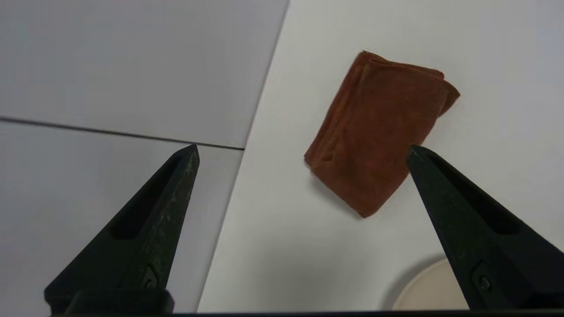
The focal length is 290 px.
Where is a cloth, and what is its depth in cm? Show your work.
Pixel: (394, 96)
Endpoints: (333, 191), (415, 65)
Size in pixels = √((415 - 333)² + (191 - 65)²) = 150 px
Physical size ≈ 15.6 cm
Distance = focal length × physical size / size in pixels = 290 × 15.6 / 150 = 30.2 cm
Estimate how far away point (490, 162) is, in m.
0.27
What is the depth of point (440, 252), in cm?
28.4
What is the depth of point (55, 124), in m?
0.34
